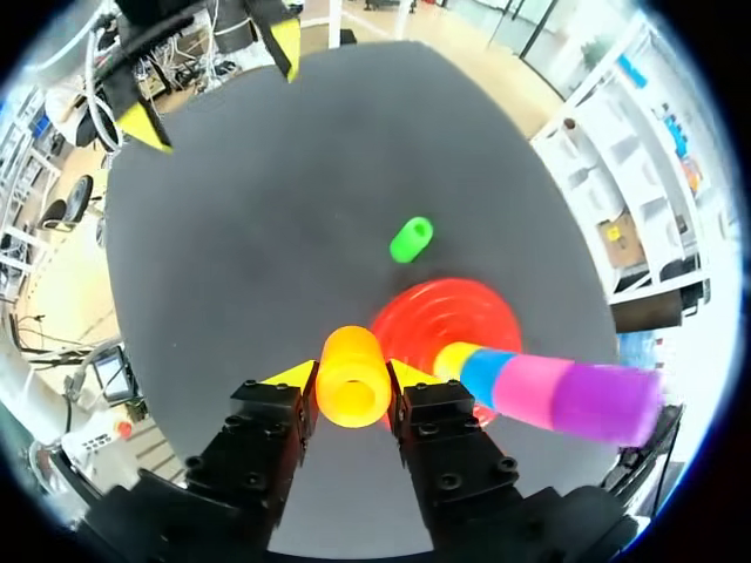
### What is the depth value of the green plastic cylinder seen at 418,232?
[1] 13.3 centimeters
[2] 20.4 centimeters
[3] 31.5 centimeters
2

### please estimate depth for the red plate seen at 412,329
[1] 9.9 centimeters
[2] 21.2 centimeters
2

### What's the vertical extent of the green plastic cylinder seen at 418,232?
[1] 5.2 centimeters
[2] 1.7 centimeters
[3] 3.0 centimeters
1

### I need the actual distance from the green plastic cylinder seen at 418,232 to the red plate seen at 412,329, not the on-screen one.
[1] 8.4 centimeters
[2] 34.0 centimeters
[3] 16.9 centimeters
1

